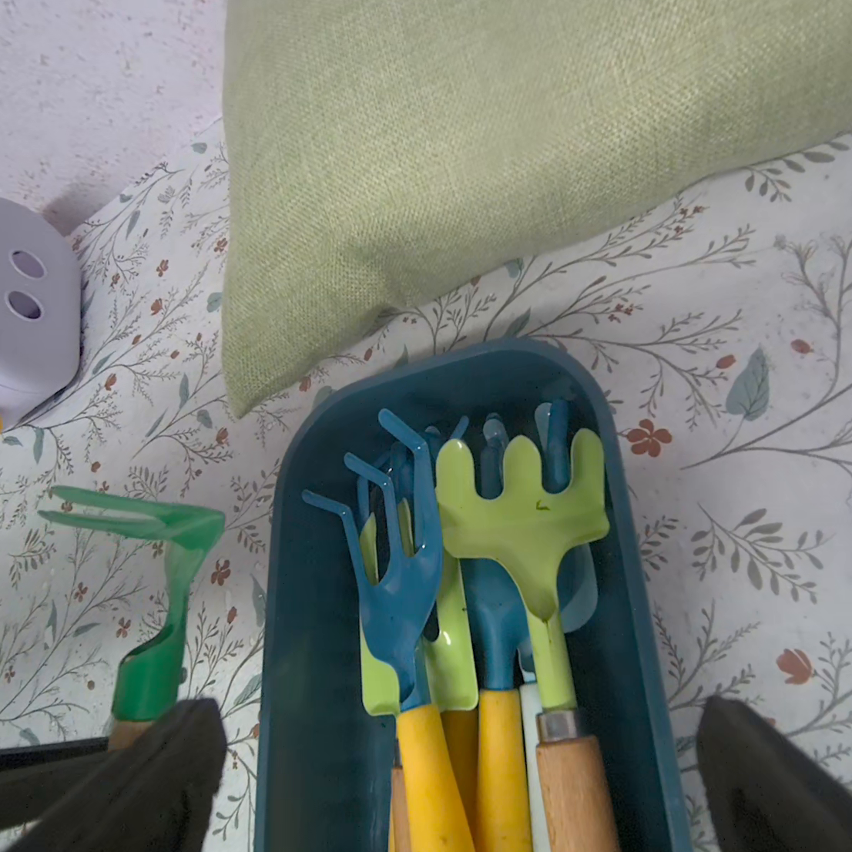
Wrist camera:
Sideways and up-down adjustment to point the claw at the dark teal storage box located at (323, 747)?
To point right at the dark teal storage box, I need to shift 6.4 cm to the left and 13.7 cm down.
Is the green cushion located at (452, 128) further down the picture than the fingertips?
No.
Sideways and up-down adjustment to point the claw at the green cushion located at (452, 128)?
To point right at the green cushion, I need to shift 0.5 cm to the left and 9.9 cm up.
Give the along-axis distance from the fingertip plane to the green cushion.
For the fingertips to be even with the green cushion, the arm must advance 18.1 cm.
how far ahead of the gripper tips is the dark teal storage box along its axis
The fingertips would draw level with the dark teal storage box after a forward move of 9.0 cm.
